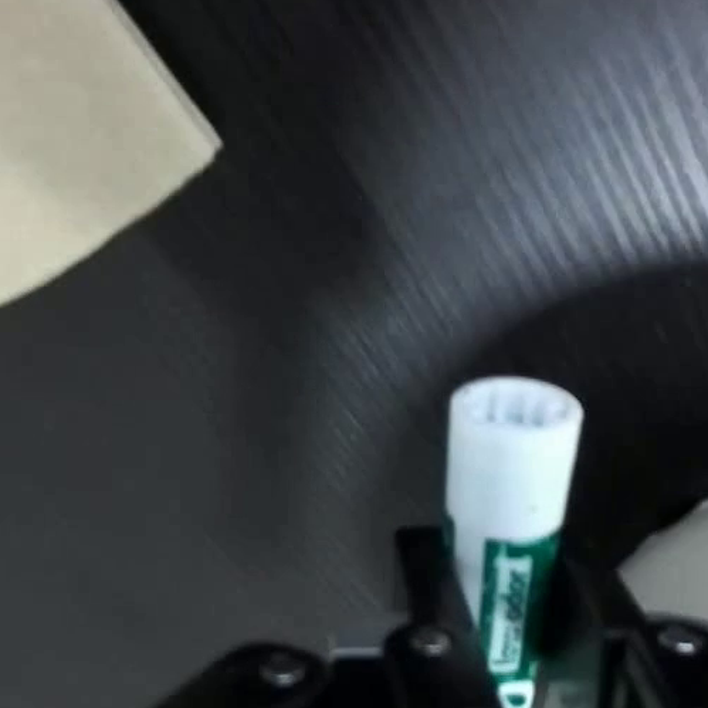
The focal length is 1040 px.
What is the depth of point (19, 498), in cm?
22.7
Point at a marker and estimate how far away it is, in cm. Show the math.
Position in the image: (517, 417)
Edge pixels: (447, 534), (556, 553)
Apparent size = √((556 - 447)² + (553 - 534)²) = 111 px
Actual size ≈ 1.6 cm
Depth = focal length · actual size / apparent size = 1040 · 1.6 / 111 = 15.0 cm
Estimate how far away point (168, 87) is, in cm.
16.9
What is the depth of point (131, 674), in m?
0.265
